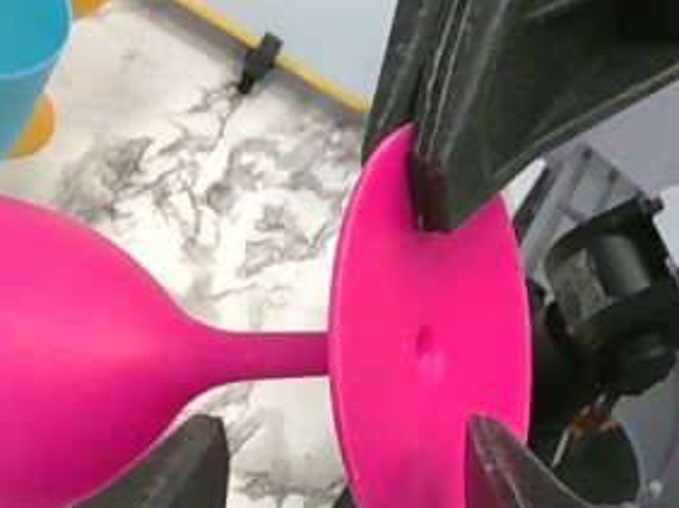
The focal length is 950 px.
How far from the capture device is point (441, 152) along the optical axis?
0.142 metres

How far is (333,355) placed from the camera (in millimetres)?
124

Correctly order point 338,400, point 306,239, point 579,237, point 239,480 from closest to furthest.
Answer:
point 338,400, point 239,480, point 579,237, point 306,239

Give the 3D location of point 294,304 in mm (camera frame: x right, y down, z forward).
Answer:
(-25, 29, 543)

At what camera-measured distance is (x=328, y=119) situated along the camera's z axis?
0.666 metres

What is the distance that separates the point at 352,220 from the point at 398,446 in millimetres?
34

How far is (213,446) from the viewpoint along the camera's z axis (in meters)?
0.129

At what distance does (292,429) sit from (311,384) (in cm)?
3.4

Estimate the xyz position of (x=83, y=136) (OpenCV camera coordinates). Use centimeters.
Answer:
(-14.2, -6.5, 53.8)

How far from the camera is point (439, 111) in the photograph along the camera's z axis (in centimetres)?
14.4

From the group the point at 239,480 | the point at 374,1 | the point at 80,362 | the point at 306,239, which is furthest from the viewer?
the point at 374,1

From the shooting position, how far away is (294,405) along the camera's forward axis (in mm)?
499

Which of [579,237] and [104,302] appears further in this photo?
[579,237]

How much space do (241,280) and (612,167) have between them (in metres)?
0.424

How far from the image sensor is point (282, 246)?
567 millimetres

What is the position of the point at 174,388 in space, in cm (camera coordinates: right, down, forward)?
(-3.1, 2.5, 17.7)

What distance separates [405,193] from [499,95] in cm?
2.3

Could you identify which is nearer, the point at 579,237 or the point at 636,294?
the point at 636,294

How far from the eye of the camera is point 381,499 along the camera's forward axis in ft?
0.425

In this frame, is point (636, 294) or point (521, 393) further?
point (636, 294)

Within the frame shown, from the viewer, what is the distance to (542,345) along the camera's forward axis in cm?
52.8

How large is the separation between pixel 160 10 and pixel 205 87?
6.8cm

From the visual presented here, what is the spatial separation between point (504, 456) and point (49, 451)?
95mm
